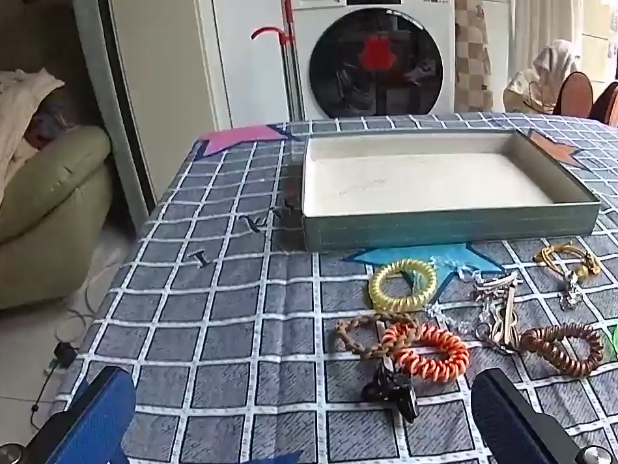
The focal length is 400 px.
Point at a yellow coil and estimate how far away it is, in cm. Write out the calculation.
Pixel: (388, 304)
Opposite edges: (368, 290), (436, 281)
Apparent size = sqrt((436 - 368)^2 + (290 - 281)^2) = 69 px
Actual size: about 5.1 cm
Depth = focal length * actual size / apparent size = 400 * 5.1 / 69 = 29.6 cm
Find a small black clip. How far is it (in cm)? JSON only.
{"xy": [388, 386], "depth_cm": 20.9}
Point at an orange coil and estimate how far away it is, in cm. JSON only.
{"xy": [417, 365], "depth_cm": 21.5}
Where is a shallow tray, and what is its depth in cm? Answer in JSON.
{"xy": [424, 186], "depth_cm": 42.2}
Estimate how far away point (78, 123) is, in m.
1.16
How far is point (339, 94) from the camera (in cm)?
137.8
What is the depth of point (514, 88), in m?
1.03
